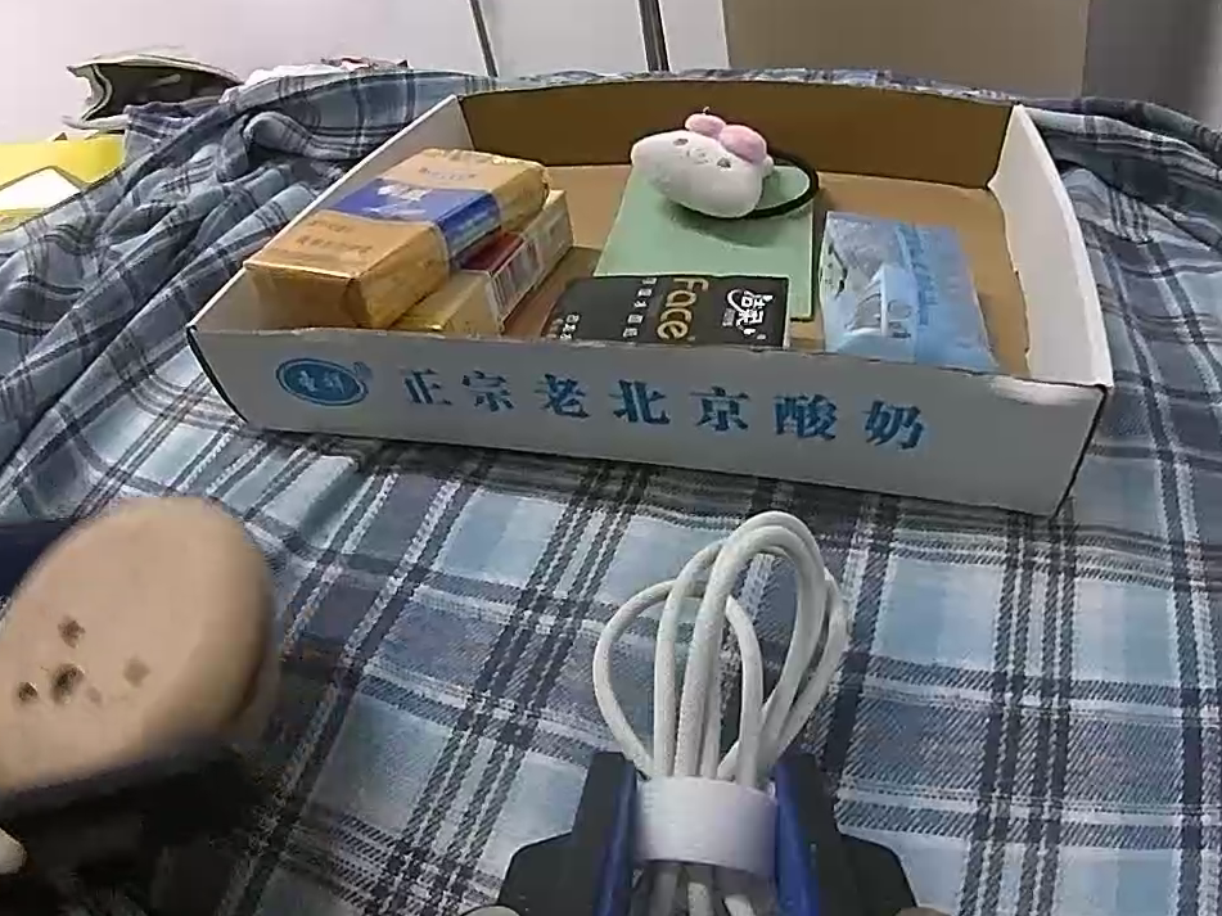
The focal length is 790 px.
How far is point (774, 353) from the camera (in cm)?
15.4
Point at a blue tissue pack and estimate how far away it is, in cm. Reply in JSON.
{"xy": [896, 283], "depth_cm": 18.5}
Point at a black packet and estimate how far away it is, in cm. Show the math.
Location: (677, 315)
Edges: (554, 308), (787, 312)
Size in the image = √((787 − 554)² + (312 − 308)²) = 233 px
Actual size ≈ 6.1 cm
Depth = focal length × actual size / size in the image = 790 × 6.1 / 233 = 20.7 cm
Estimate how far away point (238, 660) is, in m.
0.120
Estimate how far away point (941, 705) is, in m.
0.149
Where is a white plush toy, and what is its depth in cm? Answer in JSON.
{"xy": [703, 167], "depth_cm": 23.6}
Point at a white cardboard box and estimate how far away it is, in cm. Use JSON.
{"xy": [645, 418], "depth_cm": 17.8}
